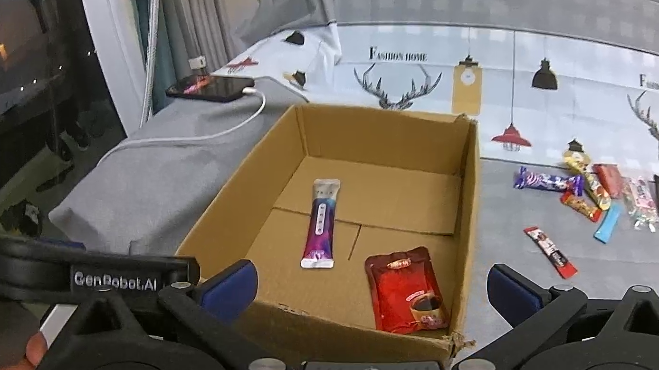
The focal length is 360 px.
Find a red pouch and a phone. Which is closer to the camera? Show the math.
Red pouch: pixel (408, 291), depth ≈ 37.6 cm
Phone: pixel (210, 87), depth ≈ 51.6 cm
Comparison: 37.6 < 51.6
Closer: red pouch
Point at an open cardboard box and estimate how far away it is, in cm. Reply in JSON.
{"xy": [243, 190], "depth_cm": 42.4}
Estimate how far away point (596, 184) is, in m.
0.504
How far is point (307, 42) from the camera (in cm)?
71.2
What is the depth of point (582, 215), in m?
0.487
